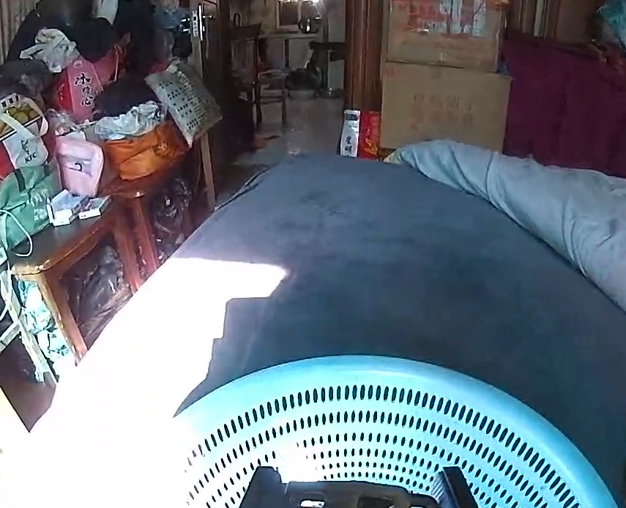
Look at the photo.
Could you work out the distance between the cluttered side table at (63, 234) and the spot at pixel (308, 288)? If something is missing from the image, reply "None".
=> 87.6 cm
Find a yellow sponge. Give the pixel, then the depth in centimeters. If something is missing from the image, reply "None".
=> None
Point to the light blue perforated basket. If something is missing from the image, reply "None".
=> (429, 415)
Distance between the spot at pixel (324, 3) and the spot at pixel (375, 454) please
=> 478.1 cm
